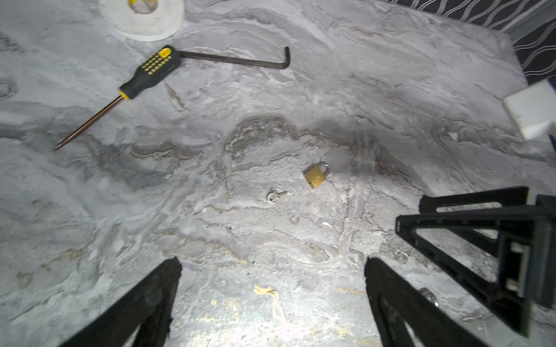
Turn this photo 90° to the right: does the brass lock @ (315, 176) end up below or above the tape roll @ (143, 27)?
Options: above | below
below

If you spun the picture half a turn, which of the brass lock @ (315, 176) or the screwdriver @ (163, 63) would sit higher in the frame?
Options: the screwdriver | the brass lock
the brass lock

Reading the objects left to right like words in a sentence, does the brass lock @ (315, 176) come after or before the tape roll @ (143, 27)?
Options: before | after
after

Which way, left or right, should you tell someone standing behind the camera and facing the same way to turn so the screwdriver @ (163, 63) is straight ahead?
Options: left | right
left

